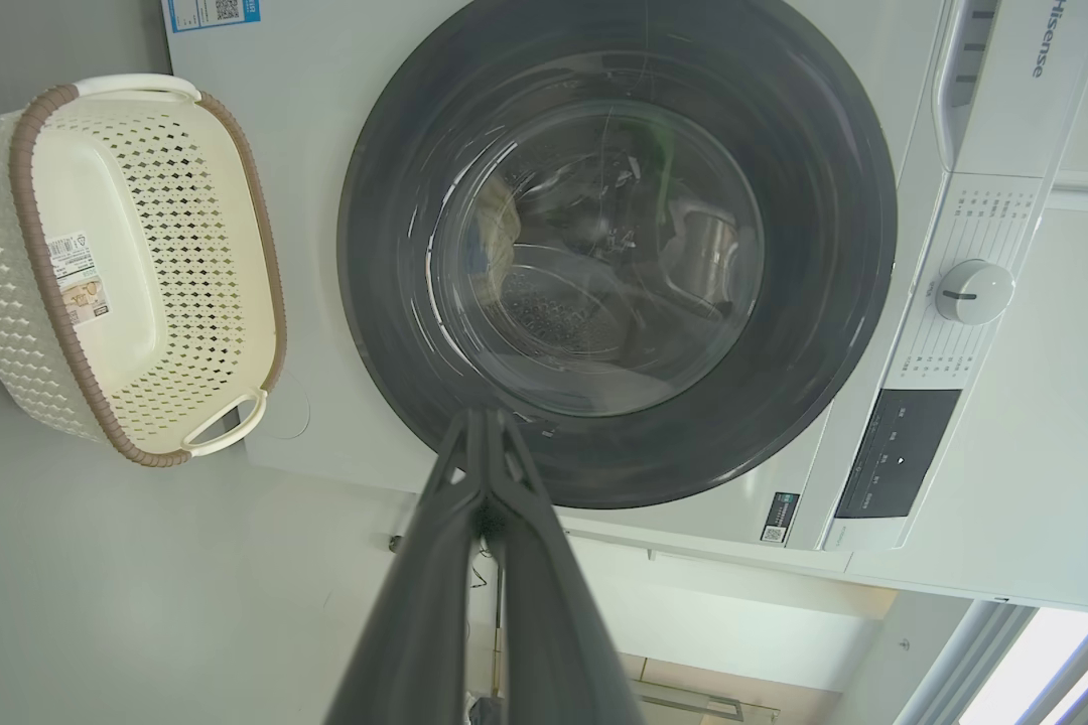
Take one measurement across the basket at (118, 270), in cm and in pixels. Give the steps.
True size ≈ 28.3 cm
Edge pixels: (57, 88), (182, 461)
Size in pixels = √((182 − 57)² + (461 − 88)²) = 393 px
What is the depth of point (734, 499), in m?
0.509
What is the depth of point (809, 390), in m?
0.438
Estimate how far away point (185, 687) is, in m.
0.607
